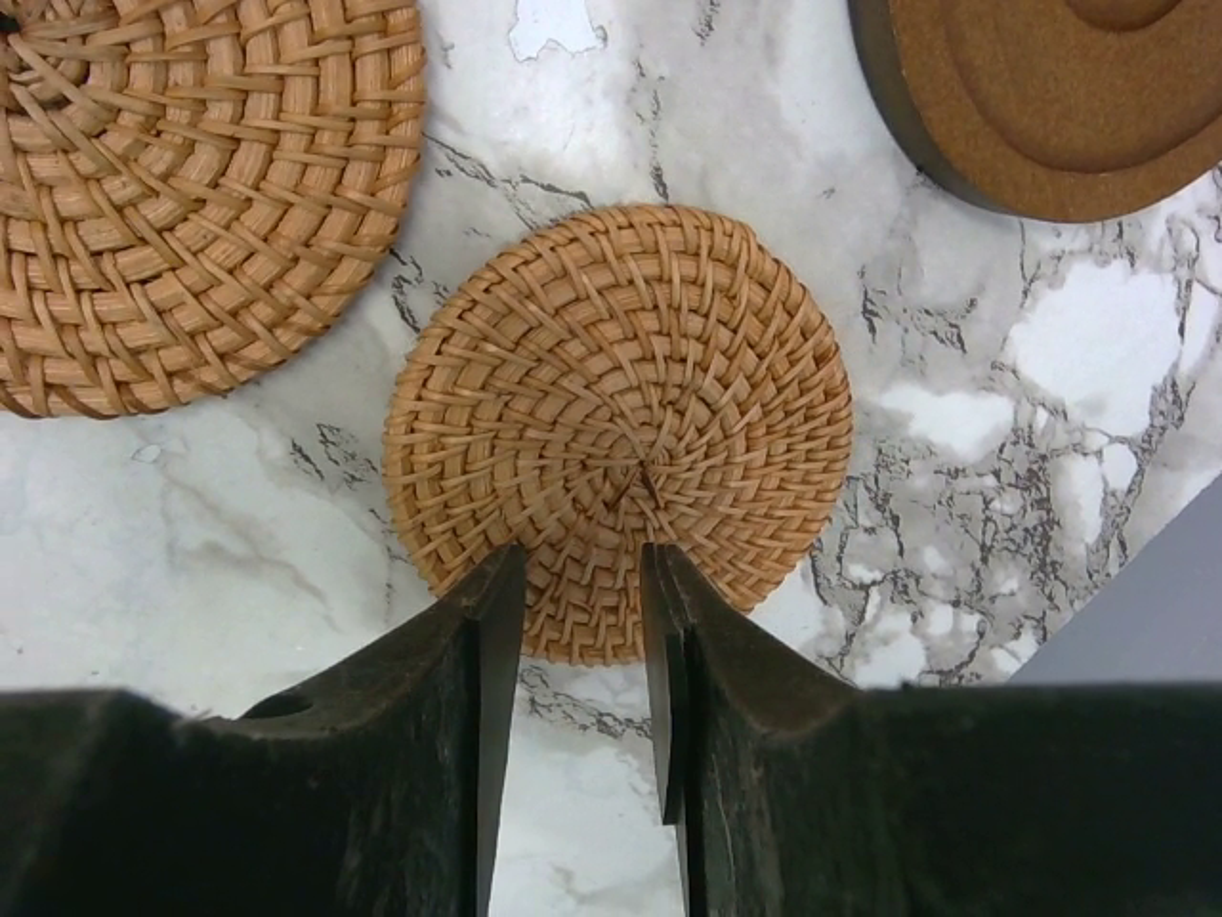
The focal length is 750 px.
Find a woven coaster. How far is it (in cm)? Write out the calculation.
Pixel: (631, 383)
Endpoints: (404, 541), (829, 329)
Span in the image = √((829 − 404)² + (541 − 329)²) = 475 px
Real span ≈ 9.2 cm
Distance from the camera = focal length × real span / span in the image = 750 × 9.2 / 475 = 14.5 cm
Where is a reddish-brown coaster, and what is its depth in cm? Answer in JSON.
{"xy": [1051, 109], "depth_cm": 14.2}
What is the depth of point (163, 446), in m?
0.131
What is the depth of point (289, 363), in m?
0.131
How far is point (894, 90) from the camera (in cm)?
13.4
